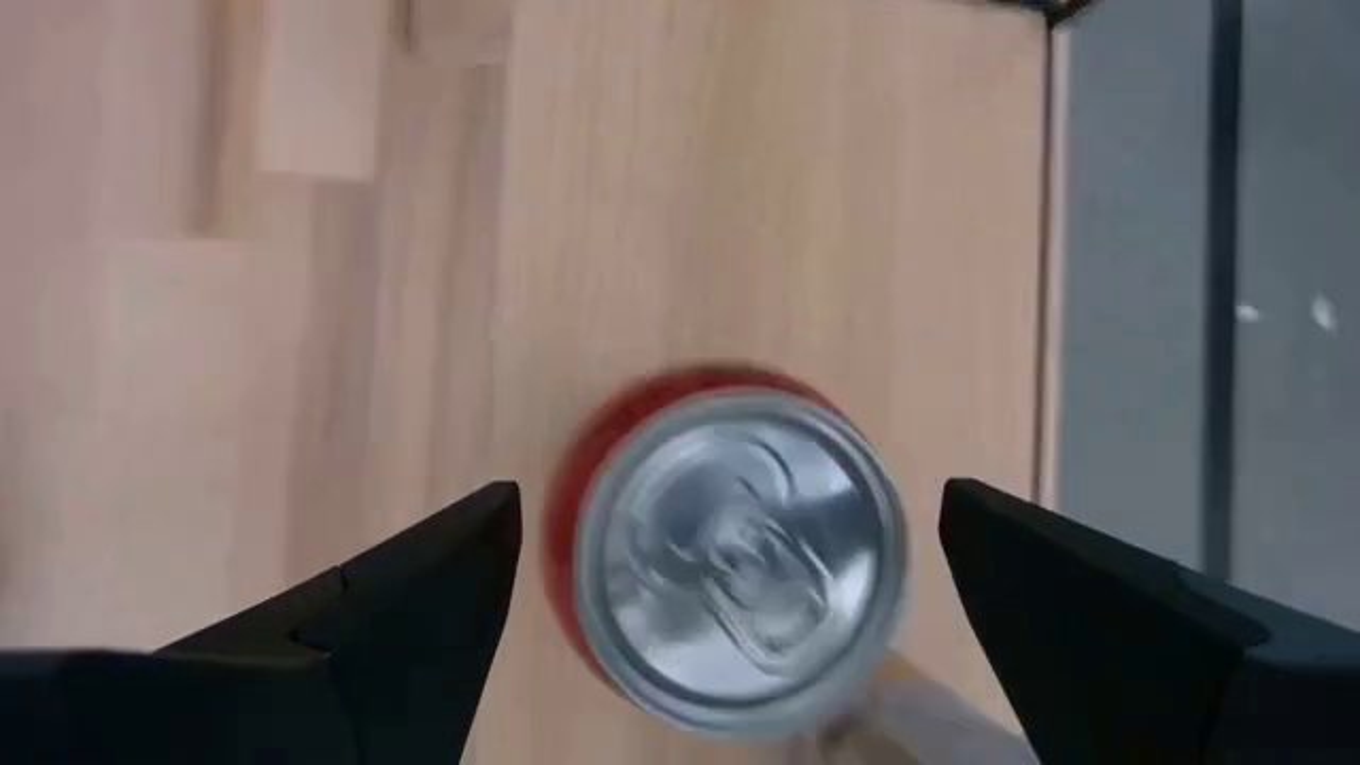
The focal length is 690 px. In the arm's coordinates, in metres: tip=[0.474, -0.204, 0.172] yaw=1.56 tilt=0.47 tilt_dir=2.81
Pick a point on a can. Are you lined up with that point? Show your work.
Can: pixel (706, 477)
Spot straight below the gripper: (665, 477)
Error right in the picture ≈ 0.011 m
Error up in the picture ≈ 0.000 m
Picture right, in the arm's axes = (cos(yaw), sin(yaw)) = (cos(1.56), sin(1.56)) = (0.011, 1.000)
Picture up, in the arm's axes = (-sin(yaw), cos(yaw)) = (-1.000, 0.011)
Move = error right × picture right + error up × picture up = 0.011 × (0.011, 1.000) + 0.000 × (-1.000, 0.011) = (0.000, 0.011) m
Target = tip + move = (0.474, -0.204) + (0.000, 0.011) = (0.474, -0.193) m
Distance to move = √(0.000² + 0.011²) = 0.011 m
Lined up (within 0.02 m)? 0.011 < 0.02, so yes
